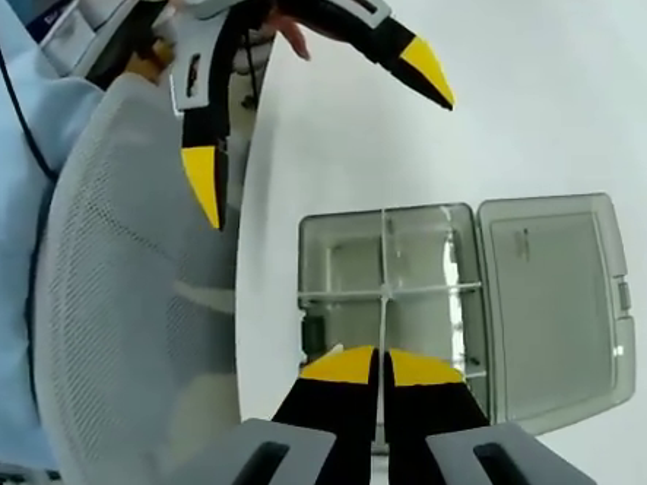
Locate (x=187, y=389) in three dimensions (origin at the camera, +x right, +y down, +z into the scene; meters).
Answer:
(-0.145, 0.151, 0.271)

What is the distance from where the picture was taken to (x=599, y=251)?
155 mm

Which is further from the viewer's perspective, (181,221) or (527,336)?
(181,221)

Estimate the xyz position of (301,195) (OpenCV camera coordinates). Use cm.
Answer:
(-2.0, -4.1, 27.0)

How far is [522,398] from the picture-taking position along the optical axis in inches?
5.95

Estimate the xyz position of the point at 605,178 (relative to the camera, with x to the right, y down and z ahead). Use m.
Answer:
(0.244, -0.050, 0.182)

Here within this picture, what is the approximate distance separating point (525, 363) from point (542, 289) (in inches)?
2.00

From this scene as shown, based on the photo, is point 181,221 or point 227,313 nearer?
point 181,221

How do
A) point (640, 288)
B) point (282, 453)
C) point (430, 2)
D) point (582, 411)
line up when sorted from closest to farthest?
point (282, 453)
point (582, 411)
point (640, 288)
point (430, 2)

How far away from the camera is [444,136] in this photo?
0.792 ft

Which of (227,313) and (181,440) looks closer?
(181,440)

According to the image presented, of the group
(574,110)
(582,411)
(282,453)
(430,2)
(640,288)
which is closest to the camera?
(282,453)

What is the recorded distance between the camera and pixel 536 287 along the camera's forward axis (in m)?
0.167

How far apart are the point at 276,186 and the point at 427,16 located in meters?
0.275

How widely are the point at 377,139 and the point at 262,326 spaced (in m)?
0.190

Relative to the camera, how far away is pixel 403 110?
26.1 centimetres

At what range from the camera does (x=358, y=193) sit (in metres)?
0.253

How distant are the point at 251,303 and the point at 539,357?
0.225 m

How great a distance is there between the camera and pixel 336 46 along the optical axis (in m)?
0.312

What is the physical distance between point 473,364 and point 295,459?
16.9 centimetres

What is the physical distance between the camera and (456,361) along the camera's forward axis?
0.195m

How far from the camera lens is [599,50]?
0.204 metres

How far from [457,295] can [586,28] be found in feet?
1.291
